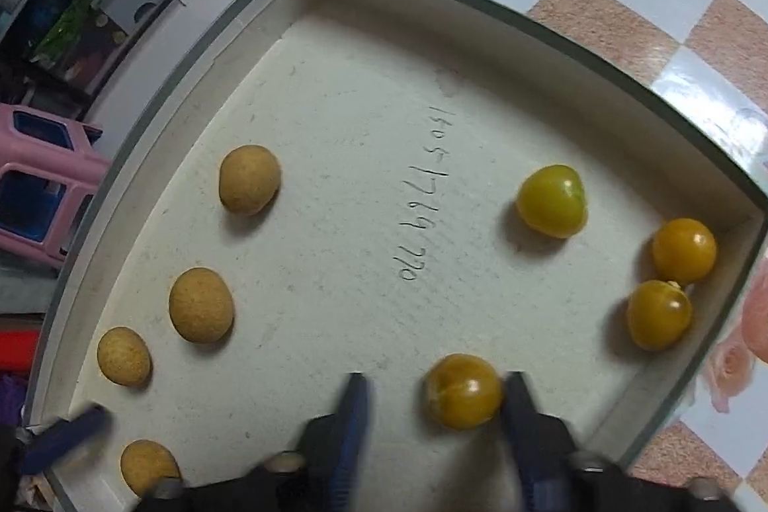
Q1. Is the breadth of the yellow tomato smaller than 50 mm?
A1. yes

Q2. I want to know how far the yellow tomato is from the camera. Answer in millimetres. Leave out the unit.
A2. 110

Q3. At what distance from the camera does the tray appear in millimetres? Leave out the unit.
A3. 141

